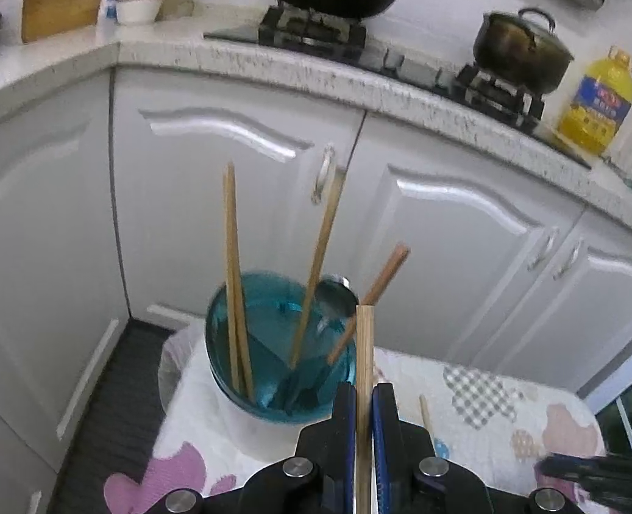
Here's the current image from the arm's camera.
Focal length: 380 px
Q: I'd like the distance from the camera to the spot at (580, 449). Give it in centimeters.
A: 38 cm.
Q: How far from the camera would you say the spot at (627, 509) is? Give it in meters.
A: 0.15 m.
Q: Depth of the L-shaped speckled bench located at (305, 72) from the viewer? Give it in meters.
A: 0.51 m.
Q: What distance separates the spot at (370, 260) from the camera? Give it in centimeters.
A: 73 cm.
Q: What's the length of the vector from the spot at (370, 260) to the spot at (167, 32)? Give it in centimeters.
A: 61 cm.
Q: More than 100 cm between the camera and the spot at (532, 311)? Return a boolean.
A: False
